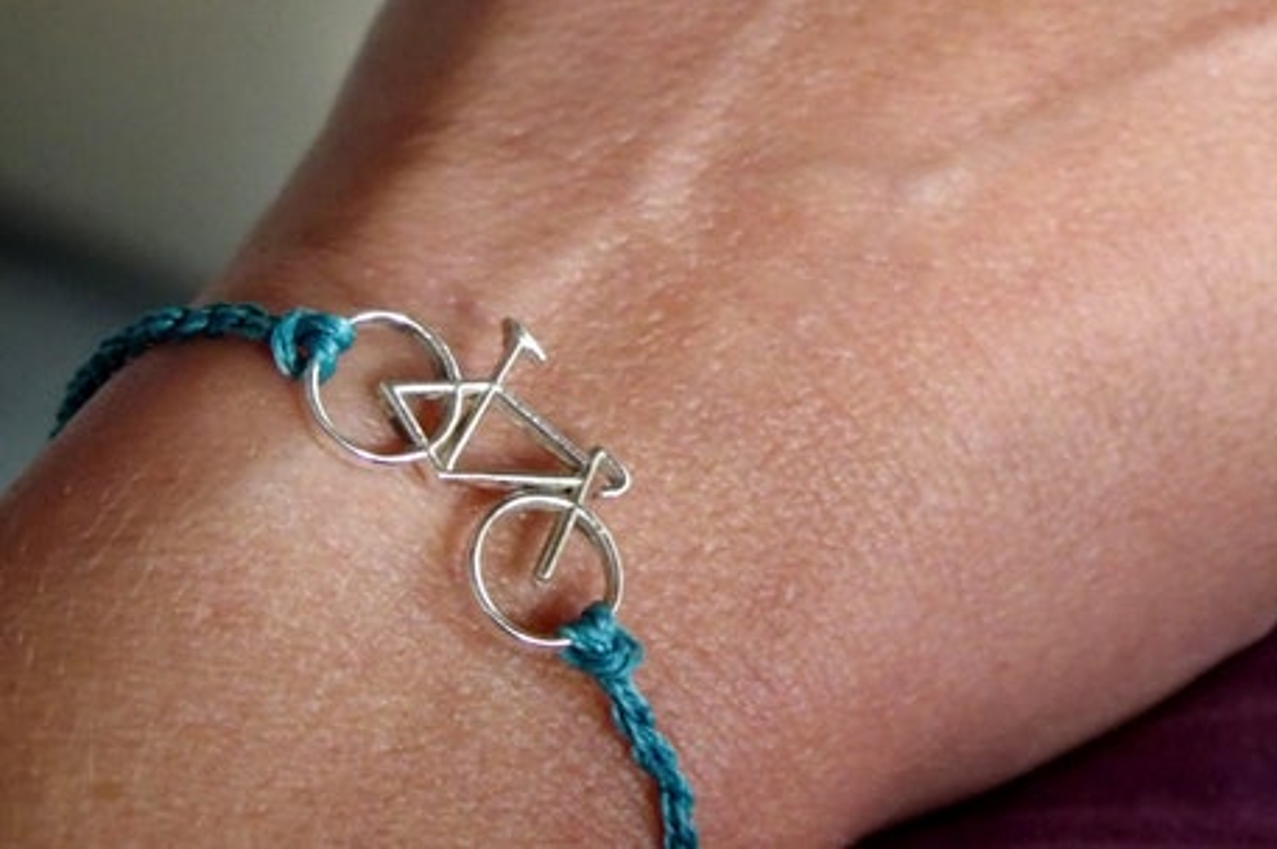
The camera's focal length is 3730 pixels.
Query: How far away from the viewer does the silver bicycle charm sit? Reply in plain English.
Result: The depth is 9 inches.
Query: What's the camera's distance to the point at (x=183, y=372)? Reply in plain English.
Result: 10 inches.
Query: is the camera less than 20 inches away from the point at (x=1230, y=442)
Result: Yes.
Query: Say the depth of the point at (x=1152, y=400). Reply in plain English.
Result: The point at (x=1152, y=400) sits about 10 inches away.
